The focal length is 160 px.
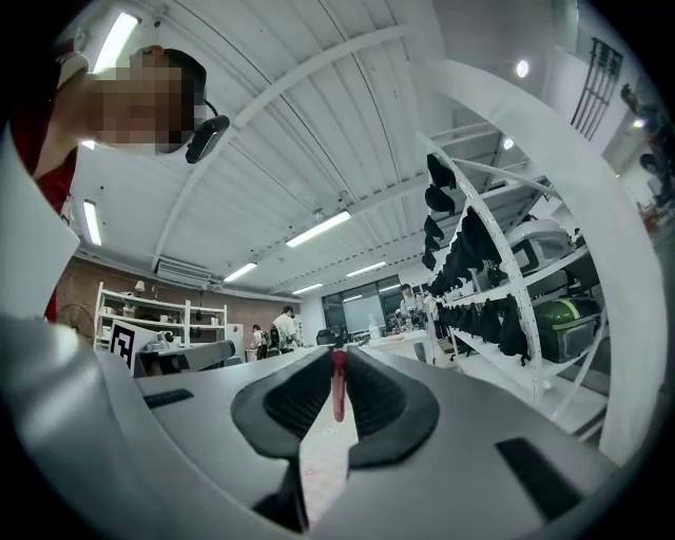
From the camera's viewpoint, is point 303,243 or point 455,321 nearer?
point 455,321

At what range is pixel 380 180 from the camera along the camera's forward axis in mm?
2193

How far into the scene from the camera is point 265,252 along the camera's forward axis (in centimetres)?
337.1

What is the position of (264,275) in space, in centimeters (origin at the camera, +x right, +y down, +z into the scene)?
(-230.0, 20.5, 463.6)

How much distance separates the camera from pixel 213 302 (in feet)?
12.391

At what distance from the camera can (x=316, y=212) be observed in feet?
6.799

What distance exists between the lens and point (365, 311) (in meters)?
5.255

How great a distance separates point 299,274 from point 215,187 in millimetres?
3649

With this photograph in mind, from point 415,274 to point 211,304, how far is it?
6235 mm

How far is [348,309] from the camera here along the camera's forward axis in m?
5.438

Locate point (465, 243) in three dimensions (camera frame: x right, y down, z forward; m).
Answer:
(0.590, -0.122, 0.624)

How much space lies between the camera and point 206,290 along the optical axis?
3.719 meters

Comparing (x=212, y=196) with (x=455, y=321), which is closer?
(x=455, y=321)

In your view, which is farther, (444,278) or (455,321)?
(444,278)

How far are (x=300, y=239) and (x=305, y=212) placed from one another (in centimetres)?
47.6

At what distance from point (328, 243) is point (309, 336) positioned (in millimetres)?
3318

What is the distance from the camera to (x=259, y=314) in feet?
15.778
